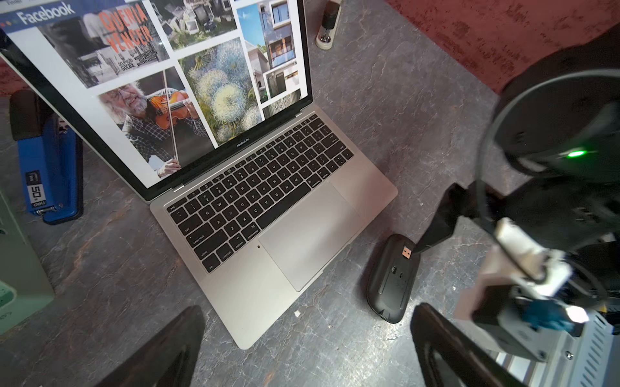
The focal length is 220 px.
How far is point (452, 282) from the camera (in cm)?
32.7
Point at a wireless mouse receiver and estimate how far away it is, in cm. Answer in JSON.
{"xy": [406, 251], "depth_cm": 30.8}
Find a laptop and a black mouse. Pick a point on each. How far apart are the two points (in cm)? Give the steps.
Laptop: pixel (302, 231), depth ≈ 30.9 cm
Black mouse: pixel (392, 281), depth ≈ 28.6 cm
Gap across the image ≈ 13.3 cm
Depth gap = 30.9 - 28.6 = 2.3 cm
Total distance = sqrt(gap across the image^2 + depth gap^2) = sqrt(13.3^2 + 2.3^2) = 13.5 cm
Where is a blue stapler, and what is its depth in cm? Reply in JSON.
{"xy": [50, 167], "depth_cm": 25.7}
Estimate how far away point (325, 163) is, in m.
0.36
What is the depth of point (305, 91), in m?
0.38
